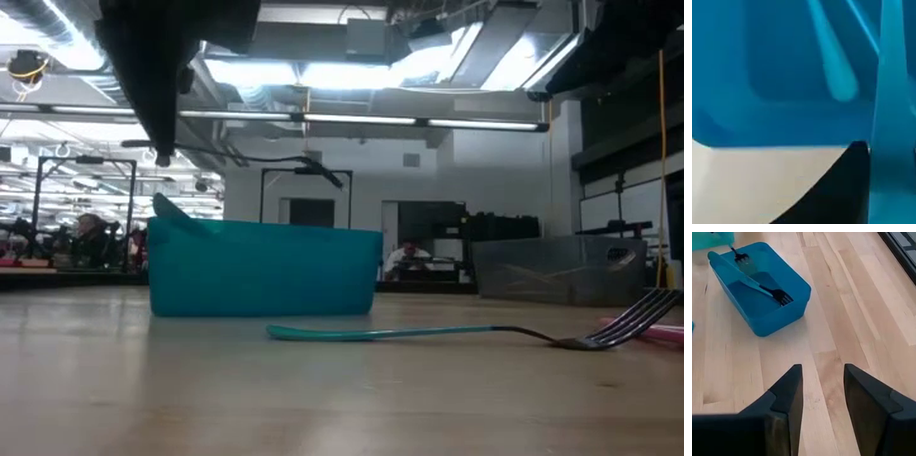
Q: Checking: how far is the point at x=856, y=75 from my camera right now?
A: 220 millimetres, roughly.
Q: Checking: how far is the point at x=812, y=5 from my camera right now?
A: 215 millimetres, roughly.
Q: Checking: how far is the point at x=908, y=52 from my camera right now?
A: 212 millimetres, roughly.
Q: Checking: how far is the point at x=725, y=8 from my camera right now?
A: 207 millimetres, roughly.
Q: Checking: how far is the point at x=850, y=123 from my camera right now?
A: 193 millimetres, roughly.
